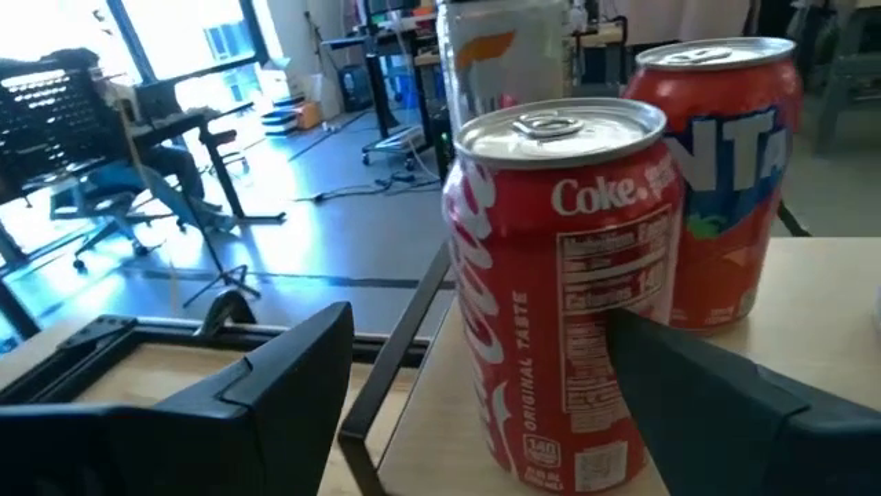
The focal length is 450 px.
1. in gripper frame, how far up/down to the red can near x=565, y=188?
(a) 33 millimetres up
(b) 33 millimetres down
(a)
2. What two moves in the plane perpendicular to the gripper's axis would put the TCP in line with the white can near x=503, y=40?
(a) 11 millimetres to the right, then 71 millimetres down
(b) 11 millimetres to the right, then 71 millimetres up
(b)
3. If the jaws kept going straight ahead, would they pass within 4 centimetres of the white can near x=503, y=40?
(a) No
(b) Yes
(a)
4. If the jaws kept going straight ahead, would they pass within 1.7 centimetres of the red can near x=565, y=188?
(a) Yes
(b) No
(b)
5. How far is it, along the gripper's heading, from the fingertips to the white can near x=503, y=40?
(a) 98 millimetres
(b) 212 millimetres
(a)
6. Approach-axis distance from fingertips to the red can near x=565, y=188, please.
7 millimetres
